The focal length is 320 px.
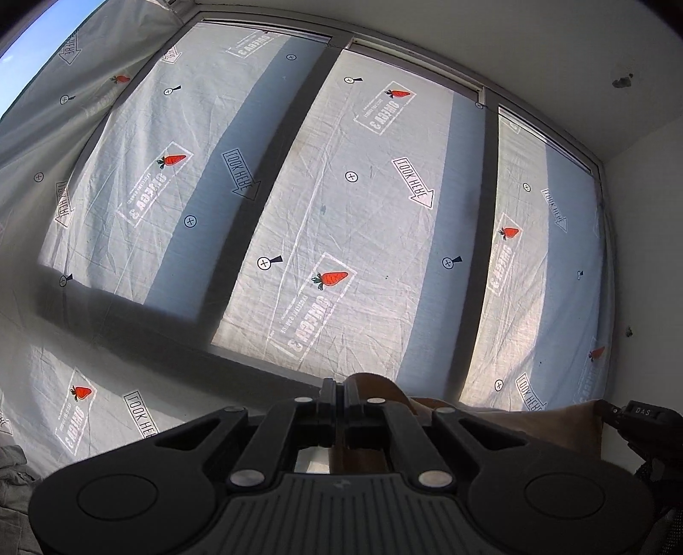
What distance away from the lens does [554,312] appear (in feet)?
2.439

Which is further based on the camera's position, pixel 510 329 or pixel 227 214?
pixel 510 329

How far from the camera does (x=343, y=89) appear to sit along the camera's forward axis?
2.341 ft

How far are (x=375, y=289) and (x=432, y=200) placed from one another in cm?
26.9

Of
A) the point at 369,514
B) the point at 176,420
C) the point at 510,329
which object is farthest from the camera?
the point at 510,329

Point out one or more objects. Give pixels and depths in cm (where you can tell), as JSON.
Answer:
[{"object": "rumpled grey garment", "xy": [13, 478]}, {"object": "pale printed sheet", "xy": [376, 222], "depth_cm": 68.8}]

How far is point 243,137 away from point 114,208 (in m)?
0.350

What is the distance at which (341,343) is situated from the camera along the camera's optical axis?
0.644m

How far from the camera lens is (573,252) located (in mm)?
787

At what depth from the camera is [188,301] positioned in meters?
0.590

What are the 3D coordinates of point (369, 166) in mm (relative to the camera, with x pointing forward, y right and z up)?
(699, 68, 344)

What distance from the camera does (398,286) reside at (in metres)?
0.680

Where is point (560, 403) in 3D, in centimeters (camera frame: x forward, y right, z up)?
(71.1, 61.4, -25.6)

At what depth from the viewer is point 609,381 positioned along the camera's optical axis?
72.4cm

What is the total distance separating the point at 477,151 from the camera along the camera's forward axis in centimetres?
76.0

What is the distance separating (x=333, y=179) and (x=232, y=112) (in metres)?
0.322

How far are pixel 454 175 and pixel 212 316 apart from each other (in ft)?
2.195

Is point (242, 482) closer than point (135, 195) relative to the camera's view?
Yes
